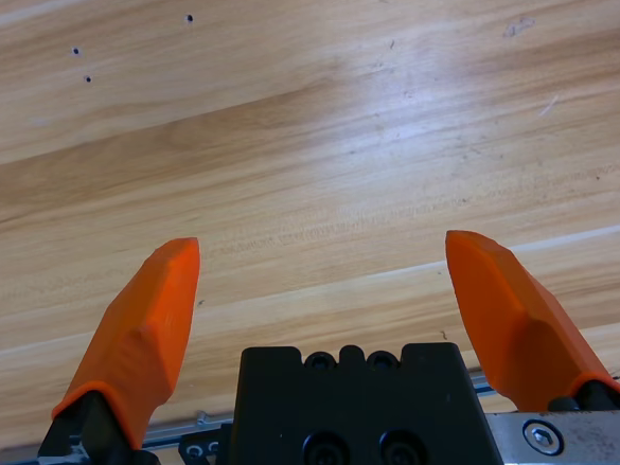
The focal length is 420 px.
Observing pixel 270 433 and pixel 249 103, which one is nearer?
pixel 270 433

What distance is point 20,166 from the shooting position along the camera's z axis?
0.263m

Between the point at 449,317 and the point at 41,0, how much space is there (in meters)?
0.341

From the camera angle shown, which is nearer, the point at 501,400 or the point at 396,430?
the point at 396,430

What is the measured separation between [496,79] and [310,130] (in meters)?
0.115

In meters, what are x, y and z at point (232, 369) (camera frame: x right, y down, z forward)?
(-0.065, 0.115, 0.349)

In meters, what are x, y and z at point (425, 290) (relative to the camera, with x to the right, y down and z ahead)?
(0.087, 0.044, 0.318)

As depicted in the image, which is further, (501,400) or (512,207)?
(501,400)

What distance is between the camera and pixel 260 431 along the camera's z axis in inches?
2.54

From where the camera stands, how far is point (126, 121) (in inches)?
9.95

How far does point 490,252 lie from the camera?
0.374 feet

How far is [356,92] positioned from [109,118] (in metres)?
0.152

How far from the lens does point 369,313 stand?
0.326 m

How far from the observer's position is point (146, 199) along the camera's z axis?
0.908 feet

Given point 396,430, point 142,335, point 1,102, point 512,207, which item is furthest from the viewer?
point 512,207

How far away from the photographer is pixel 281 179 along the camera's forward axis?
0.898ft

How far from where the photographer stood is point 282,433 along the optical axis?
0.064 meters

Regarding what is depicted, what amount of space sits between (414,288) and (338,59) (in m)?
0.173

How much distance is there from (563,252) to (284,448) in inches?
12.15

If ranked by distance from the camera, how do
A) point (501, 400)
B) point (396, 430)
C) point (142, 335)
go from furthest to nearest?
point (501, 400)
point (142, 335)
point (396, 430)

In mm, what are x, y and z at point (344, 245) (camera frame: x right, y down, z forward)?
(25, 9, 298)

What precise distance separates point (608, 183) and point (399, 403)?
29.0 centimetres

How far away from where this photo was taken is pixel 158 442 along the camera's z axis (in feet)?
1.208
